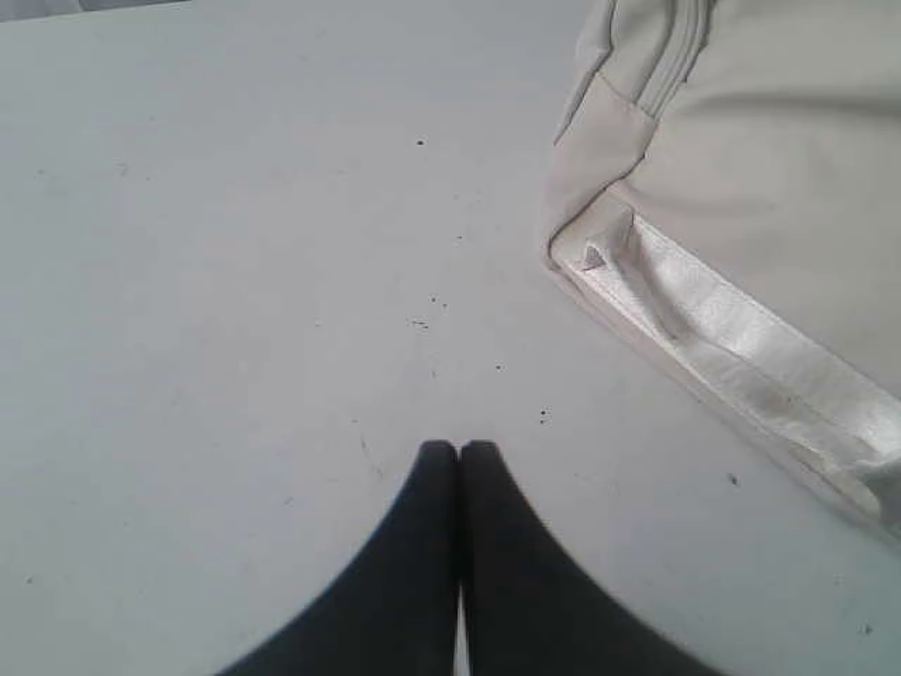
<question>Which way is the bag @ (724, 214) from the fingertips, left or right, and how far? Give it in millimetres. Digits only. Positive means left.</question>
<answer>-103</answer>
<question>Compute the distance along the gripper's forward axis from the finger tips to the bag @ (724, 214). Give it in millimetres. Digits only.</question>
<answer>159</answer>
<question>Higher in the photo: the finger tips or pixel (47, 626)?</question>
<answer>the finger tips</answer>
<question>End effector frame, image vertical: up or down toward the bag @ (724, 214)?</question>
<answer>up</answer>
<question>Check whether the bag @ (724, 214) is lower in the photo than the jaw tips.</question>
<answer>no</answer>
